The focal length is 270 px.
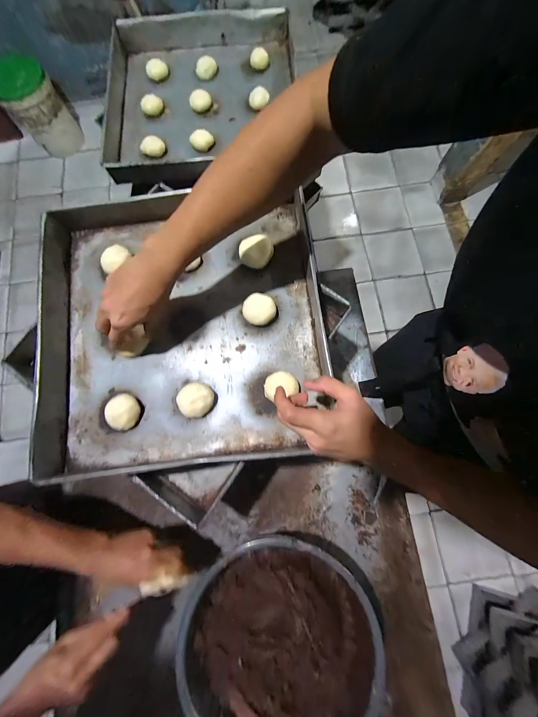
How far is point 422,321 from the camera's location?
0.591 m

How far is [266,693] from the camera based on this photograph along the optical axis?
0.473 metres

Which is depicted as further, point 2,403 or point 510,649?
point 2,403

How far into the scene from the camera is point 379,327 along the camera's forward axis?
1.544 m

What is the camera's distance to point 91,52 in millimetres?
1765

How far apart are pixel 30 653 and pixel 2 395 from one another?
146.6cm

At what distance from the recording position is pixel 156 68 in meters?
0.724

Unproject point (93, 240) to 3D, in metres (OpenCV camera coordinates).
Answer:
(-0.340, -0.230, 0.518)

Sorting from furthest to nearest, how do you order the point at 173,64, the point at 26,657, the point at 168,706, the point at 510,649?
the point at 510,649
the point at 168,706
the point at 173,64
the point at 26,657

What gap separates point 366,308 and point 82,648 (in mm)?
1614

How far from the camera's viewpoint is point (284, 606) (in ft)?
1.692

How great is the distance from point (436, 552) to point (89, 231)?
1.903 meters

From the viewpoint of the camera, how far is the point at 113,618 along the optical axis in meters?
0.472

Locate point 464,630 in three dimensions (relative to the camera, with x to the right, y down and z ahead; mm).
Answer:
(852, 1181, 1221)

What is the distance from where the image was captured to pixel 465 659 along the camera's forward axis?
3.851 feet

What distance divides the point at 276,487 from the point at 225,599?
0.731 feet

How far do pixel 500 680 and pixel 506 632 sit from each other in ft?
0.518

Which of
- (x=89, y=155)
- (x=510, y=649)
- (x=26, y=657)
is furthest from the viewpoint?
(x=89, y=155)

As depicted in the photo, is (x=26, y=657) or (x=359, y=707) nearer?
(x=359, y=707)

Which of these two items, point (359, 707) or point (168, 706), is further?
point (168, 706)

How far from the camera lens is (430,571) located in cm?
132.9

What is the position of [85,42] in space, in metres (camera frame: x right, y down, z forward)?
(-1.206, -2.078, 1.724)

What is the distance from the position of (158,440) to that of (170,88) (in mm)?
933
